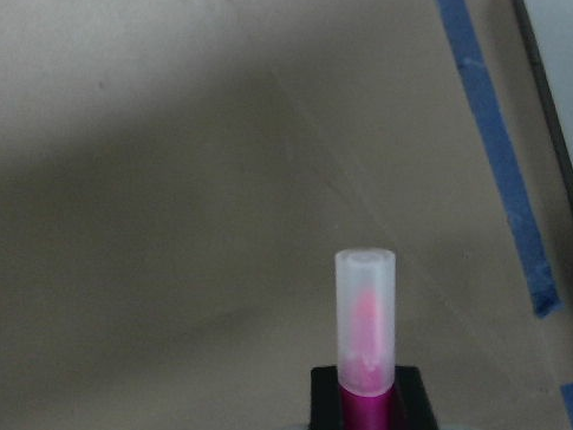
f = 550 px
the point at <105, 341> distance from viewpoint (cm): 21.7
measured depth of the point at <33, 292> (cm): 21.3
distance camera to the point at <165, 405> (cm): 22.4
the point at <363, 340> depth estimate (cm): 14.3
the point at <332, 307> depth (from camera) (cm): 21.0
the point at <377, 200> depth from viewpoint (cm): 19.9
the point at <14, 199> camera distance (cm): 20.3
estimated 3D distance, the point at <165, 405> to the point at <332, 307> (cm): 7.7
